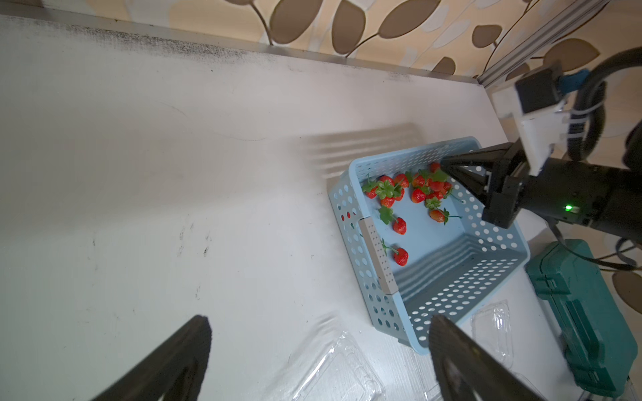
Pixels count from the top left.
How far should I advance the hand so its fingertips are level with the light blue perforated basket at (452, 298)?
a. 0.076 meters b. 0.158 meters
b
